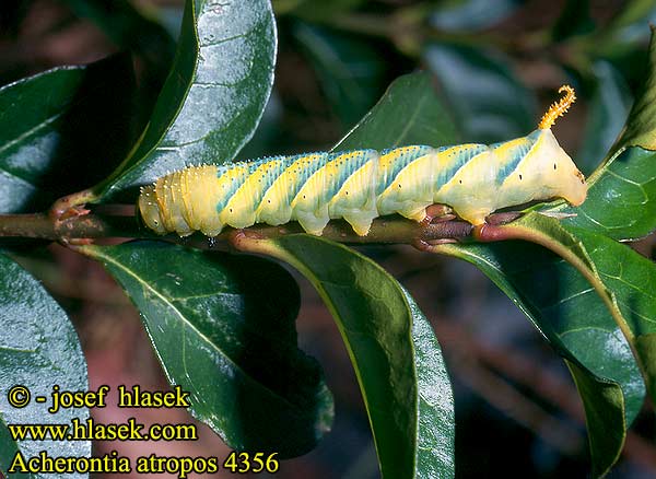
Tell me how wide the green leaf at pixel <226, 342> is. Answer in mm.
Maybe 37 millimetres.
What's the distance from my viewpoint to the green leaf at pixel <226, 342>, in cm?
The depth is 27 centimetres.
